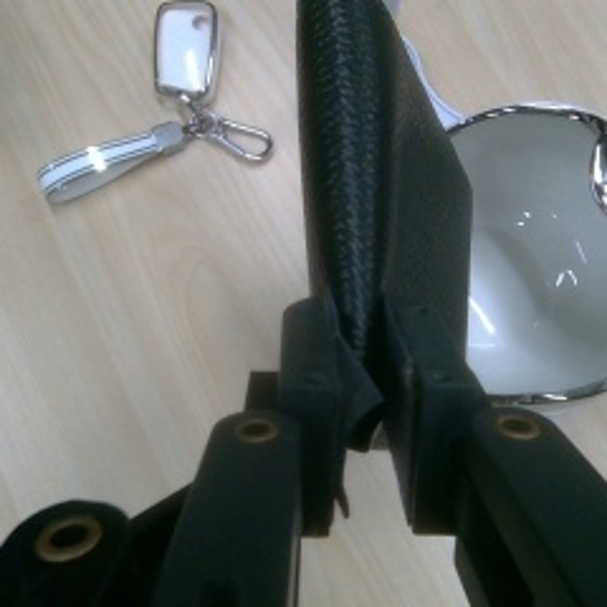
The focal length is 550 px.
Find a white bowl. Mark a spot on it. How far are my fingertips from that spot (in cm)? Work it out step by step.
Where the fingertips would meet: pixel (348, 345), depth ~ 11.2 cm
White bowl: pixel (580, 244), depth ~ 25.6 cm
Ahead = object depth - fingertip depth = 25.6 - 11.2 = 14.4 cm
Right of the fingertips ~ 12.1 cm
Down from the fingertips ~ -3.7 cm
Total distance = sqrt(ahead**2 + right**2 + down**2) = sqrt(14.4**2 + 12.1**2 + (-3.7)**2) = 19.2 cm
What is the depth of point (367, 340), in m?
0.106
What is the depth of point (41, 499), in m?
0.298
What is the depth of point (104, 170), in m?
0.320
